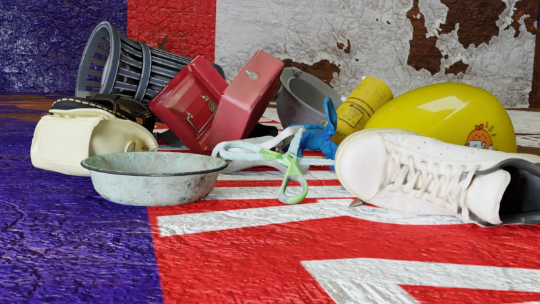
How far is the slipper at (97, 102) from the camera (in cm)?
93.1
